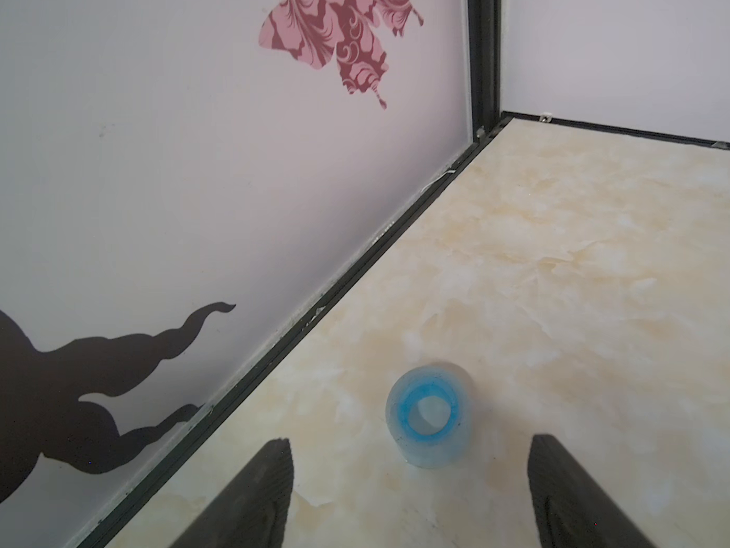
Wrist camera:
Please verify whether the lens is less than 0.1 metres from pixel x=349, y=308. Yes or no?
No
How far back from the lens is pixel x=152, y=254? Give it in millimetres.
257 millimetres
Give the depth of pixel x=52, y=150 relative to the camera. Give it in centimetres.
20.5 centimetres
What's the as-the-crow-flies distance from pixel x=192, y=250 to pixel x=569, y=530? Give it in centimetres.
27.1 centimetres
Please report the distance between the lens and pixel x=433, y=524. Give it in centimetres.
18.1 centimetres
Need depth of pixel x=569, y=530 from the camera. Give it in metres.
0.071 metres
